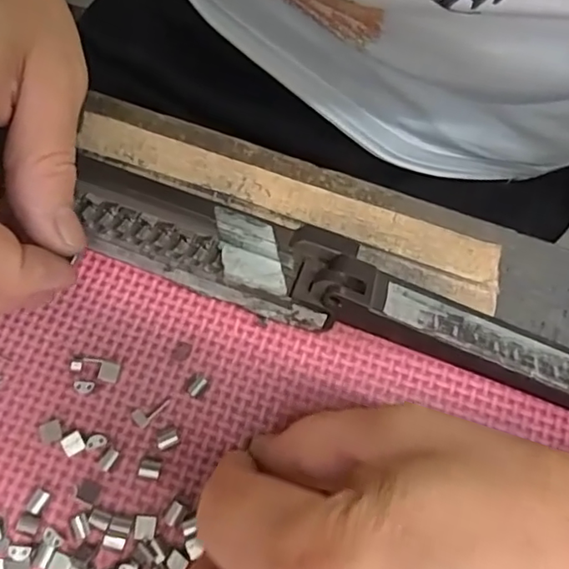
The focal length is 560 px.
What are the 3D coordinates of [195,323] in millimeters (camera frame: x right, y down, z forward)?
(-31, 12, 199)

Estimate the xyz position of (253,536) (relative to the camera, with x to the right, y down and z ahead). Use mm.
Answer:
(-6, 50, 122)

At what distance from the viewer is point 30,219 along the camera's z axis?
0.17 m

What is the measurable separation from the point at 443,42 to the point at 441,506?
0.574ft

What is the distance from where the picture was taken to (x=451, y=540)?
11.2 centimetres

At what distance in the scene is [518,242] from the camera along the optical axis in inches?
8.83

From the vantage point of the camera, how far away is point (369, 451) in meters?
0.14

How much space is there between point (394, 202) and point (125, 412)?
126 millimetres

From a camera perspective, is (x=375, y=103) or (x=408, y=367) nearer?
(x=408, y=367)

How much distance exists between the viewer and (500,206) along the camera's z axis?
338 mm

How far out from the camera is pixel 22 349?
0.640 ft

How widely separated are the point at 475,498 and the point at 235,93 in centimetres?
30.2

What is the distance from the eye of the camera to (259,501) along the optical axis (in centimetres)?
12.9

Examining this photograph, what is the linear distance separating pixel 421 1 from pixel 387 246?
0.09m

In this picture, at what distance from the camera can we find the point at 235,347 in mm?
198

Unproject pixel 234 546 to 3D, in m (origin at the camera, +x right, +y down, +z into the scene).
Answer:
(-0.010, 0.053, 0.124)

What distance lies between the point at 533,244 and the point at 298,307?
4.05 inches

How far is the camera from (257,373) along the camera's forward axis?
19.6 centimetres

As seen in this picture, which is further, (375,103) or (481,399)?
(375,103)

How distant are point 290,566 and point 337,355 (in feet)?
0.30
